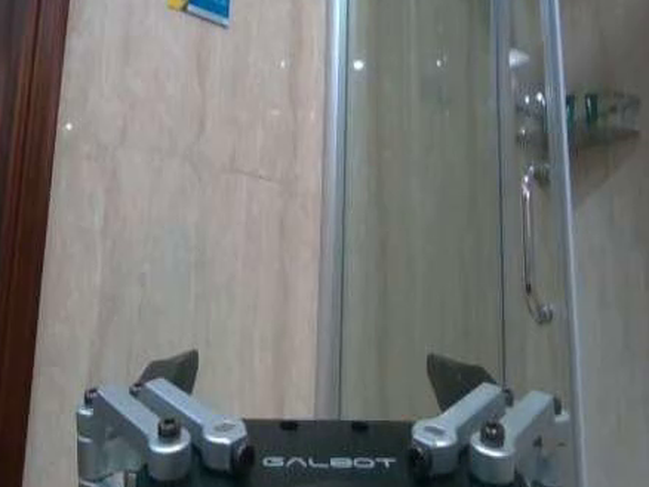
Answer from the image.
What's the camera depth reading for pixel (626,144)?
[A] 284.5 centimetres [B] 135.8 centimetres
[B]
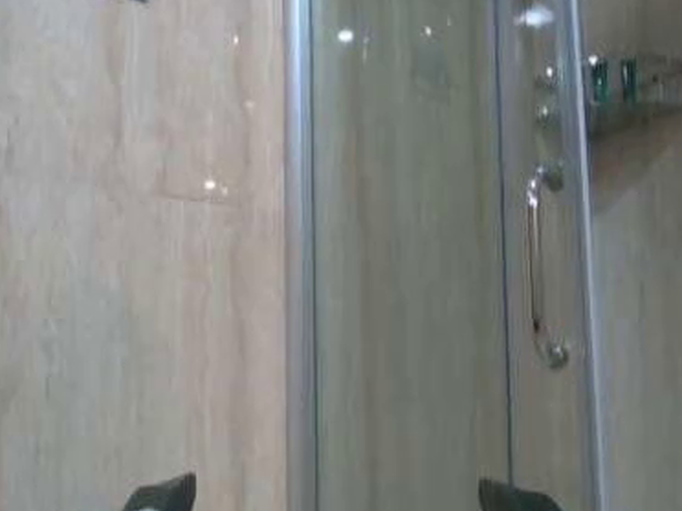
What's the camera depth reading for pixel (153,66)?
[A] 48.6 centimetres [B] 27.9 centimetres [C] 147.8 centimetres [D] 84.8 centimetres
[D]
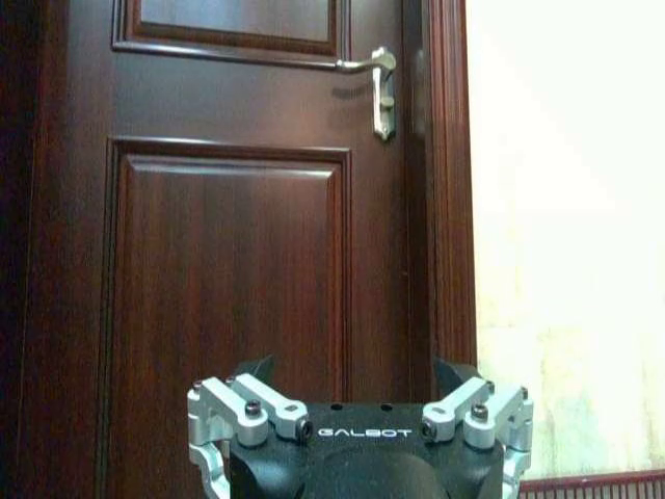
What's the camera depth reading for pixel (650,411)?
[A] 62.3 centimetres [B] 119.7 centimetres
[A]
